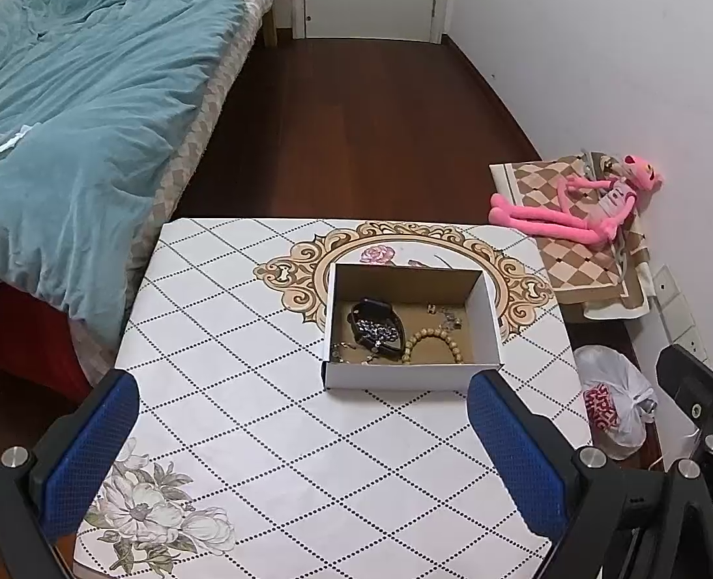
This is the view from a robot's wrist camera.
Which is the closer of the two, pixel (320, 120) or pixel (320, 0)?
Answer: pixel (320, 120)
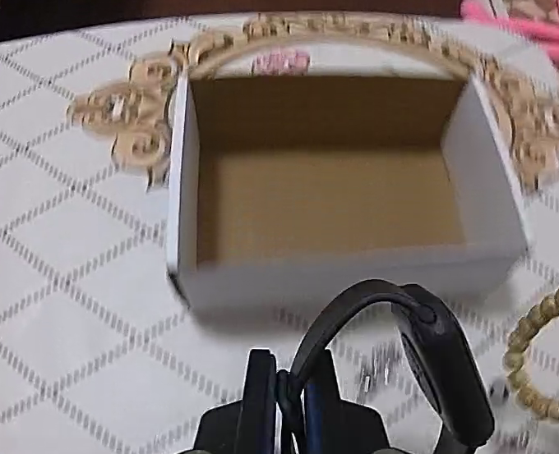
Which is the closer of the two, pixel (362, 232) or pixel (392, 19)?
Answer: pixel (362, 232)
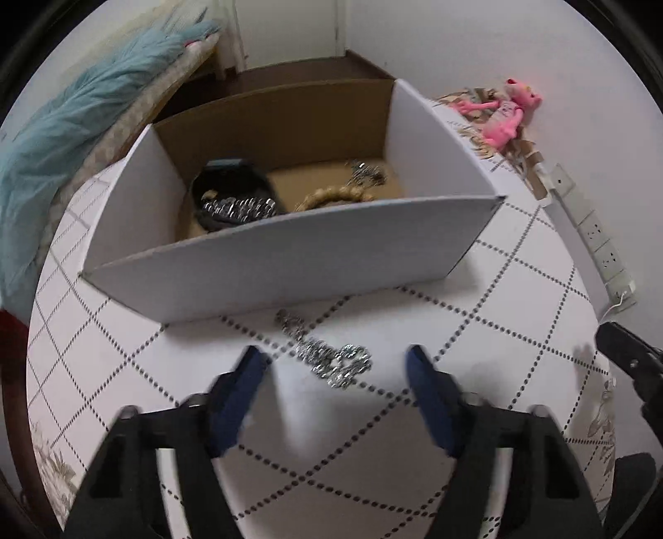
Which is the closer of the two, pixel (284, 379) or pixel (223, 393)?
Answer: pixel (223, 393)
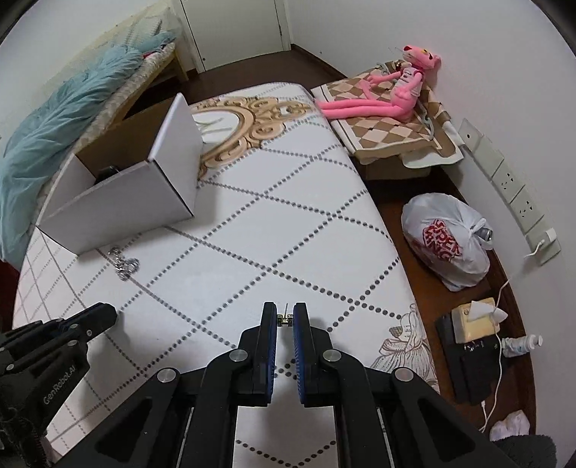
Which is the closer of the two, pixel (117, 372) or pixel (401, 140)?
Answer: pixel (117, 372)
